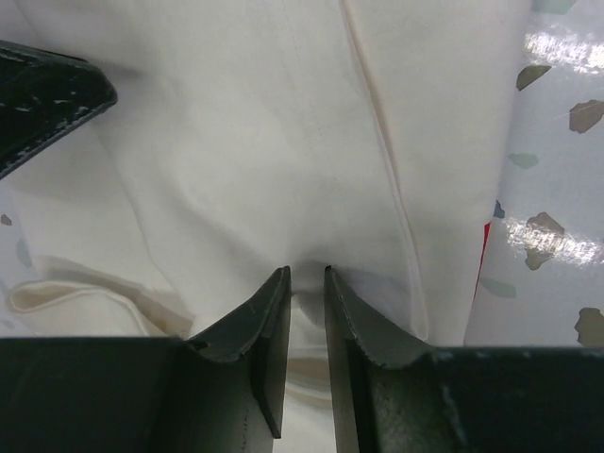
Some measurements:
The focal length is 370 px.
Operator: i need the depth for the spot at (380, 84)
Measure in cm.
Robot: 12.0 cm
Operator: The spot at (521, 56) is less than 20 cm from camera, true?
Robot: yes
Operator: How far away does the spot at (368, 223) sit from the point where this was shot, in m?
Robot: 0.133 m
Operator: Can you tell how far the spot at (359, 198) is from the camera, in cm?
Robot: 13.1 cm
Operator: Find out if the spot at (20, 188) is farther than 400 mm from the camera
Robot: no
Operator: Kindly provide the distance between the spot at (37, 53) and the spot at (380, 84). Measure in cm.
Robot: 10.5 cm
